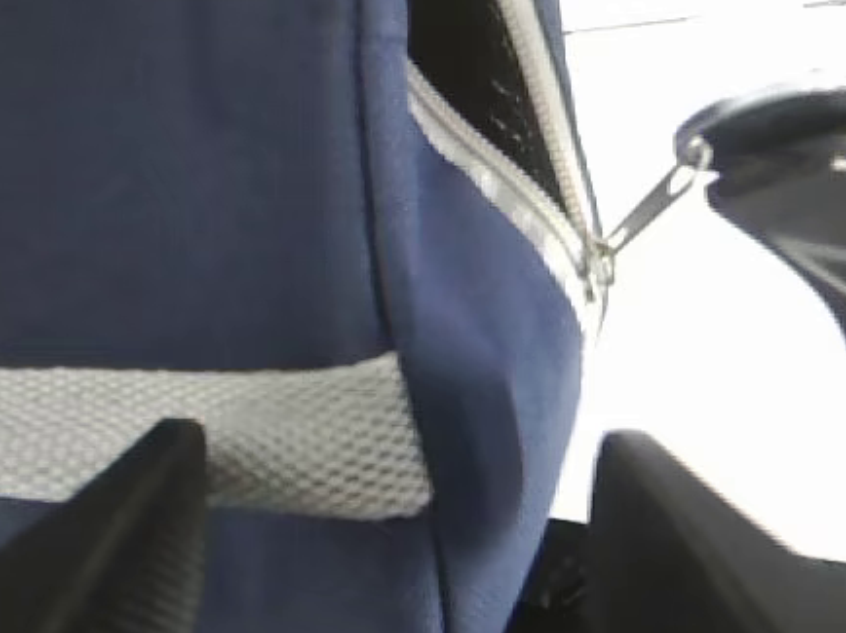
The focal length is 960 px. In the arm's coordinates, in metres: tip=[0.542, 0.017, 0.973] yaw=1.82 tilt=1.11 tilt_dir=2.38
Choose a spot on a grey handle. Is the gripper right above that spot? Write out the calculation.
Grey handle: at (63, 425)
Going straight down, the gripper lands at: (302, 545)
Gap right in the picture ~ -0.021 m
Gap up in the picture ~ 0.016 m
Picture right, in the arm's axes = (cos(yaw), sin(yaw)) = (cos(1.82), sin(1.82)) = (-0.247, 0.969)
Picture up, in the arm's axes = (-sin(yaw), cos(yaw)) = (-0.969, -0.247)
Move = gap right * picture right + gap up * picture up = -0.021 * (-0.247, 0.969) + 0.016 * (-0.969, -0.247) = (-0.010, -0.024) m
New position = tip + move = (0.542, 0.017) + (-0.010, -0.024) = (0.532, -0.007) m
Distance to move = sqrt((-0.010)**2 + (-0.024)**2) = 0.026 m
Lined up (within 0.02 m)? 0.026 >= 0.02, so no
